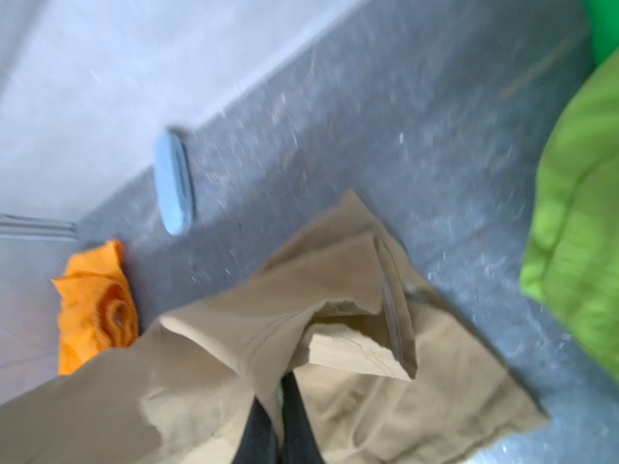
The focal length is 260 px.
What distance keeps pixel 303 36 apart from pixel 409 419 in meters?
0.412

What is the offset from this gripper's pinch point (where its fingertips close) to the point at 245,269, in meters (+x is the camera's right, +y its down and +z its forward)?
(-0.077, -0.001, 0.258)

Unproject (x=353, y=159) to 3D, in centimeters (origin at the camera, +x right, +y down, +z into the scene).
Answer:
(4.6, -7.6, 30.1)

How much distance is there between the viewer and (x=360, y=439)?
240 millimetres

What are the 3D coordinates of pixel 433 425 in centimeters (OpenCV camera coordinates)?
(10.5, 15.6, 23.9)

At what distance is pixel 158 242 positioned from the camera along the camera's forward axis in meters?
0.436

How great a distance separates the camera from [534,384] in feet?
0.753

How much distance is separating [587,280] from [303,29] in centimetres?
35.2

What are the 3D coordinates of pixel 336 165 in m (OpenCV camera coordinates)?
(0.028, -0.072, 0.309)

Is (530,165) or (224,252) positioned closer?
(530,165)

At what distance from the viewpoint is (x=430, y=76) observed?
0.274 m

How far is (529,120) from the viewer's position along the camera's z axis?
24.2 cm

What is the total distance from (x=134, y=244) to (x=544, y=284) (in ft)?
1.842

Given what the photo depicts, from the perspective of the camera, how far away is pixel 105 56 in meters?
0.283

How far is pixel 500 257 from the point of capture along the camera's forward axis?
0.797 ft

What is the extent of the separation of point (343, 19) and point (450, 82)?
0.487 feet

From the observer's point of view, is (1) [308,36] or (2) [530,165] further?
(1) [308,36]

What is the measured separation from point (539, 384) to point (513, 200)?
13.8 cm

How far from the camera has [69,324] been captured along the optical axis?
490 mm

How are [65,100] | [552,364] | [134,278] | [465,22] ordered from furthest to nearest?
[134,278] > [65,100] > [465,22] > [552,364]

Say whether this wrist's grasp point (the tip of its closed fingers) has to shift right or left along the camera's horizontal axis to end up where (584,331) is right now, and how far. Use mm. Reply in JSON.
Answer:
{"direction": "right", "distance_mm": 137}

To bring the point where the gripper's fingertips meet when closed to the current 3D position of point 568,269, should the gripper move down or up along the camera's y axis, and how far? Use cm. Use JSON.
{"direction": "up", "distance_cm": 3.4}

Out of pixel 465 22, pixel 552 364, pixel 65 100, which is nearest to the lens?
pixel 552 364

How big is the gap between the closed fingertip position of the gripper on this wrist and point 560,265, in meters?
0.149

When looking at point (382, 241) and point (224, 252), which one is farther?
point (224, 252)

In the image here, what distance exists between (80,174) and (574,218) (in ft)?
2.165

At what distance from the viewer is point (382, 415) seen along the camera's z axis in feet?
0.791
